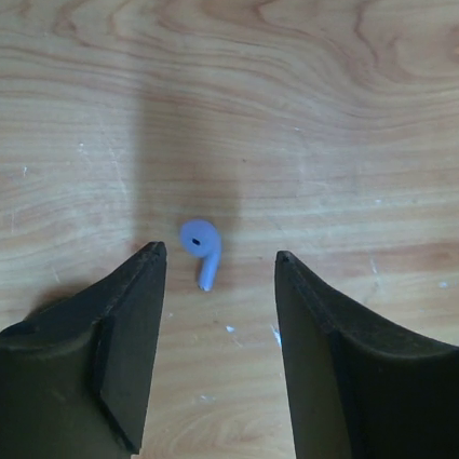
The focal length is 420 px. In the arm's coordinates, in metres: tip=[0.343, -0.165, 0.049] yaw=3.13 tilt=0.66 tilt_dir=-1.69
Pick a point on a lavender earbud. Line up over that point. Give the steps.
Lavender earbud: at (202, 240)
Where the gripper would land: (213, 232)
Gap right in the picture ≈ -0.005 m
Gap up in the picture ≈ -0.003 m
Picture right, in the arm's axes = (cos(yaw), sin(yaw)) = (cos(3.13), sin(3.13)) = (-1.000, 0.012)
Picture up, in the arm's axes = (-sin(yaw), cos(yaw)) = (-0.012, -1.000)
Move = gap right × picture right + gap up × picture up = -0.005 × (-1.000, 0.012) + (-0.003) × (-0.012, -1.000) = (0.005, 0.003) m
Goal = tip + move = (0.343, -0.165) + (0.005, 0.003) = (0.348, -0.162) m
Length of the move = √(0.005² + 0.003²) = 0.006 m
Lined up before moving (within 0.02 m)? 0.006 < 0.02, so yes
